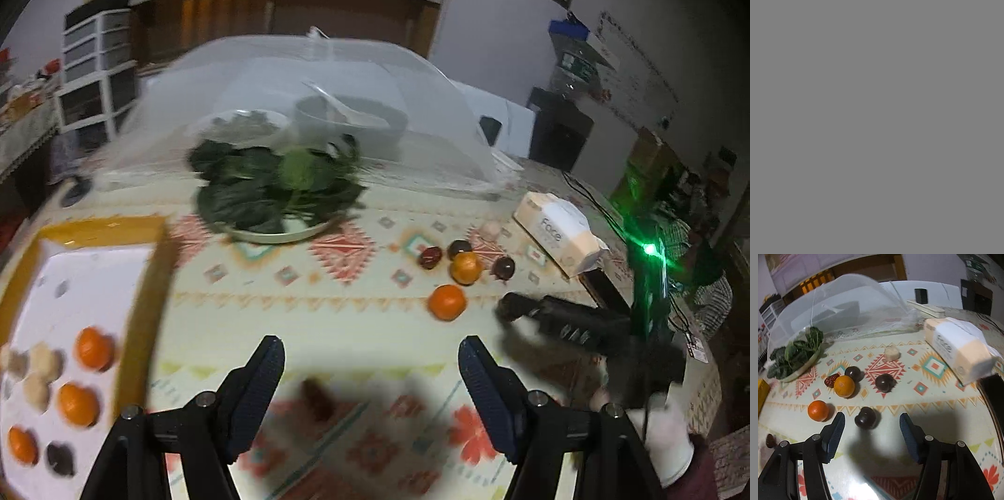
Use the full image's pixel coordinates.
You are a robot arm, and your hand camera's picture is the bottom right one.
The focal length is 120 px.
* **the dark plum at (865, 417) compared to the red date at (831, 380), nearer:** The dark plum.
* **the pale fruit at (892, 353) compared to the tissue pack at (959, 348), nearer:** The tissue pack.
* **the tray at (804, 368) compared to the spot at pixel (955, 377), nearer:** The spot at pixel (955, 377).
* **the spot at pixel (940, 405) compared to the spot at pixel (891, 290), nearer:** The spot at pixel (940, 405).
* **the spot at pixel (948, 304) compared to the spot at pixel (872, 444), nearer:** The spot at pixel (872, 444).
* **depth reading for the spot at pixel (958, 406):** 0.14 m.
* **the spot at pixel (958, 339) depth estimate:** 0.14 m.
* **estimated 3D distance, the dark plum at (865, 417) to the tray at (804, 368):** 0.22 m.
